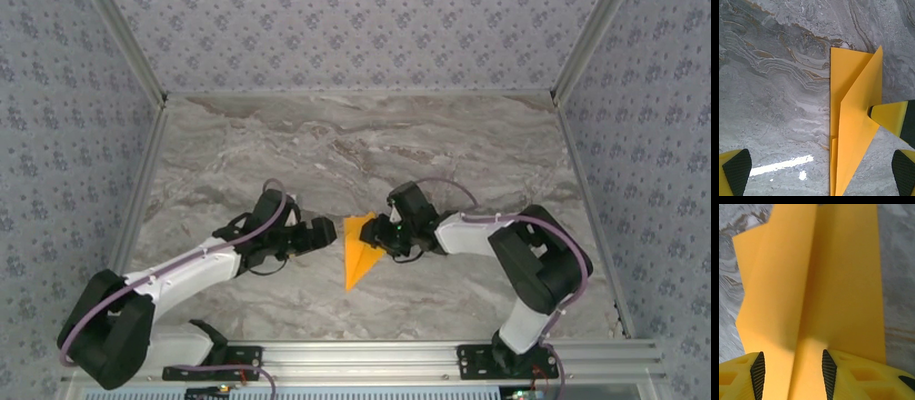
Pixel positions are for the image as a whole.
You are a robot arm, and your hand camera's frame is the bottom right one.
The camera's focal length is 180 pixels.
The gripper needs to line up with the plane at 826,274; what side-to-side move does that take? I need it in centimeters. right by 1.5 cm
